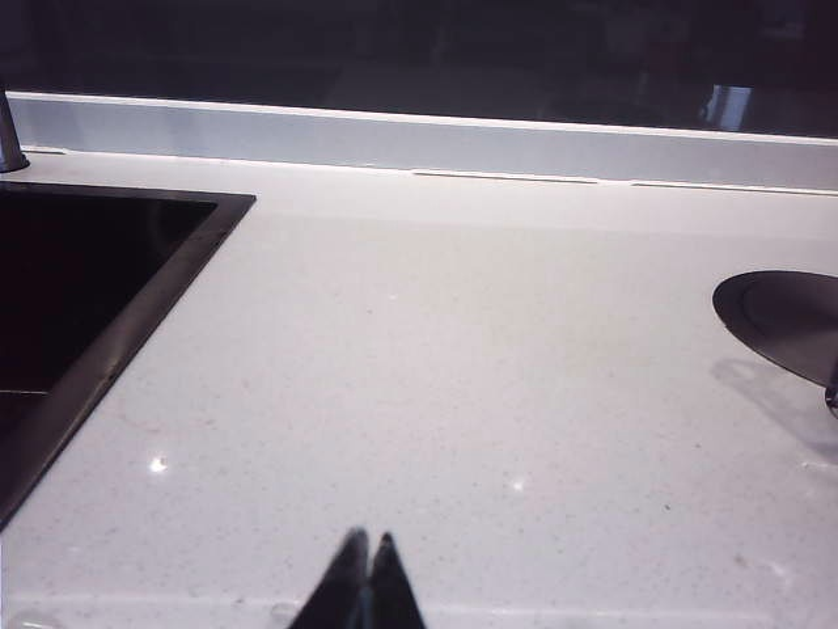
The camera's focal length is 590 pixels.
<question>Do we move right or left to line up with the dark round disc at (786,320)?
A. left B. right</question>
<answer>B.</answer>
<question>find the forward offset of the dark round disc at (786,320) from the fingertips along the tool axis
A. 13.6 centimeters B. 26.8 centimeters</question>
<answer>B.</answer>
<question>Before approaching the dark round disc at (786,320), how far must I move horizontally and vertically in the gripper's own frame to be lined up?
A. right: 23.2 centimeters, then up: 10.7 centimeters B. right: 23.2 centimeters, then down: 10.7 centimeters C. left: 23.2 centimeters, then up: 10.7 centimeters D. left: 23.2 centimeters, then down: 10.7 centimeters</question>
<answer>B.</answer>
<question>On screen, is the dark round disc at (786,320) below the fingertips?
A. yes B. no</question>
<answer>B.</answer>
